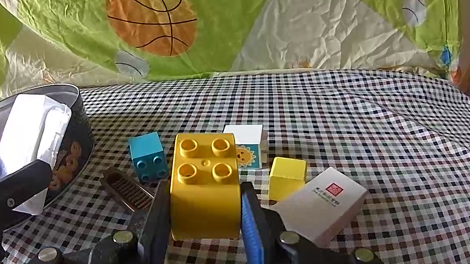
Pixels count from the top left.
> Between the yellow studded block at pixel (x=205, y=190) and the yellow cube at pixel (x=286, y=177), which would max() with key set to pixel x return, the yellow studded block at pixel (x=205, y=190) or the yellow cube at pixel (x=286, y=177)?
the yellow cube
> Suppose one were moved onto the camera's line of sight to the other, both keeping their distances. Which of the yellow studded block at pixel (x=205, y=190) or the blue brick at pixel (x=148, y=154) would be blocked?
the blue brick
> Should a rope on the white carton at pixel (x=323, y=207) be pulled rightwards to centre it in the frame?
no
> Suppose scene points in front of the lens get negative z values. Which object's z is the maximum of the two, the white sun-faced cube at pixel (x=248, y=151) or the yellow studded block at pixel (x=205, y=190)?
the yellow studded block
> Pushing the yellow cube at pixel (x=286, y=177) in a straight line until it touches the blue brick at pixel (x=148, y=154): which way does the yellow cube at pixel (x=286, y=177) travel in the camera's view, right or left?
left
> The white carton at pixel (x=323, y=207) would end up on which side, right or left, if the picture were turned through 180°?
left
